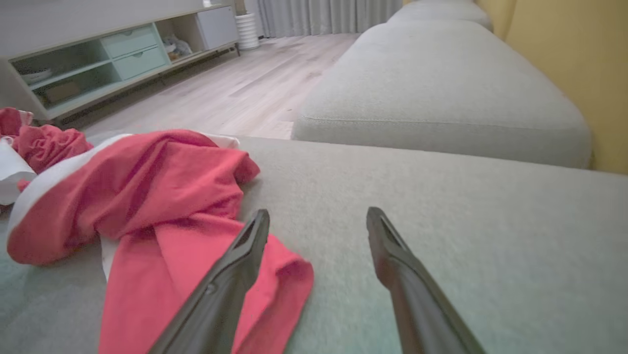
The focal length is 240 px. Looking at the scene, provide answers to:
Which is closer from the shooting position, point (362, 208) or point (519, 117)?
point (362, 208)

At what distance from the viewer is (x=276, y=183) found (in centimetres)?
26.1

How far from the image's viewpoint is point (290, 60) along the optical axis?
2.306m

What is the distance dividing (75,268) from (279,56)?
275.5cm

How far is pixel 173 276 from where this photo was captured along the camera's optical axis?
0.159 metres

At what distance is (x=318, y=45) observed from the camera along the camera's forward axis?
265.1cm

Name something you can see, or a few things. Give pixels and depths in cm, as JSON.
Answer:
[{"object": "garment", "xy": [161, 196], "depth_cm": 19.0}, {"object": "low cabinet", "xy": [98, 54], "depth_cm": 161.2}]

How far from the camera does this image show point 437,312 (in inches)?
2.43

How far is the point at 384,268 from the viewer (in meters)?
0.083

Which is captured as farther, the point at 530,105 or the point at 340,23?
the point at 340,23

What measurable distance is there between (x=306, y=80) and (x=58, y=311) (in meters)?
1.868

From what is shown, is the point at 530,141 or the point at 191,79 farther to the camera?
the point at 191,79

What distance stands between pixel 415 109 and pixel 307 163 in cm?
27.8

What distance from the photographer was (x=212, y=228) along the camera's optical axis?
0.190m

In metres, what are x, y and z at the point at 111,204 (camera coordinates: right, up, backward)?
(-0.157, -0.006, -0.183)

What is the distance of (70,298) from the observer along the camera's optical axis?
18.1 centimetres

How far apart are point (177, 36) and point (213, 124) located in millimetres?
1694

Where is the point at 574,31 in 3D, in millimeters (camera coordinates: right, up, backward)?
(599, 382, -510)
